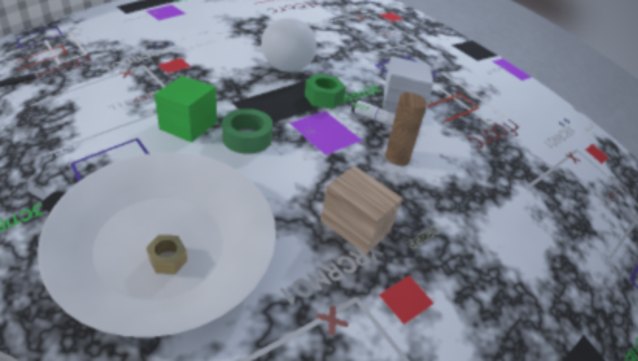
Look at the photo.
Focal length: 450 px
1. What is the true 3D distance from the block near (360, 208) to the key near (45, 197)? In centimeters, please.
26.7 centimetres.
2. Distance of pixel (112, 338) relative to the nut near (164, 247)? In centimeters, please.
7.9 centimetres.
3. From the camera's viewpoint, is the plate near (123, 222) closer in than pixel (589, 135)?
Yes.
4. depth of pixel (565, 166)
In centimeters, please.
48.9 centimetres.
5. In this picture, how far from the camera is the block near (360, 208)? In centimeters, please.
32.6 centimetres.
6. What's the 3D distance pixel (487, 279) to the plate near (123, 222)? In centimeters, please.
29.8 centimetres.
